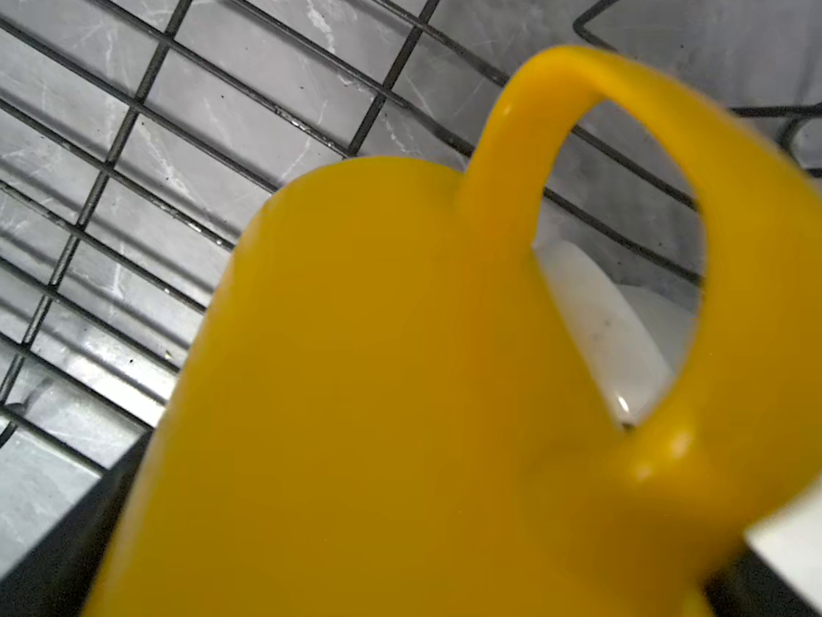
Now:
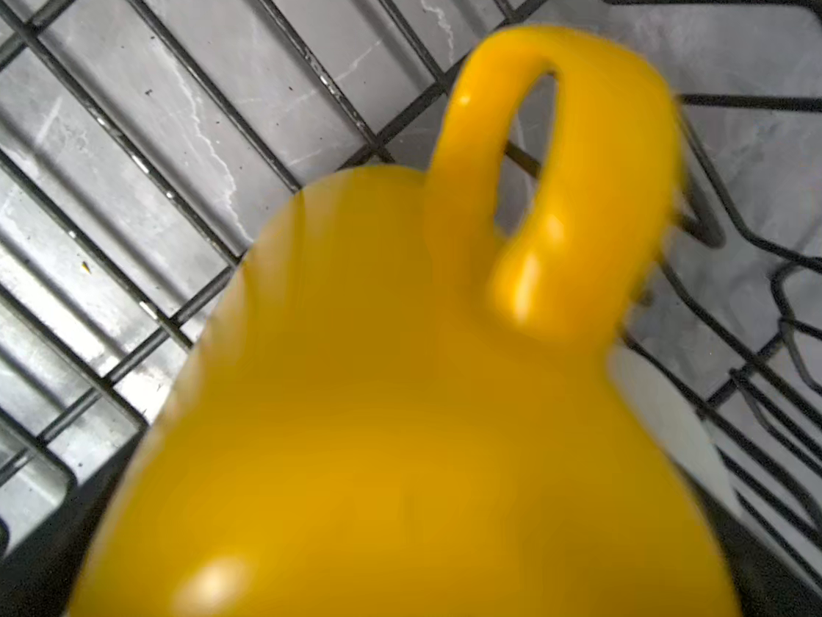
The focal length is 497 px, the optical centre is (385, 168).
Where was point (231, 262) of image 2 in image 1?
hidden
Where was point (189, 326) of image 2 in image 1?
hidden
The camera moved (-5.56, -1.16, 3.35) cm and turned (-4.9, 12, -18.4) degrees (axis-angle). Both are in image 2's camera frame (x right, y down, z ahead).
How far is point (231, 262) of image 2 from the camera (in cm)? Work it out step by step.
In image 1: hidden, so can't triangulate
Depth: about 15.9 cm
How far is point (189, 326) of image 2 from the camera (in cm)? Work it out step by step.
In image 1: hidden, so can't triangulate
Depth: about 16.3 cm
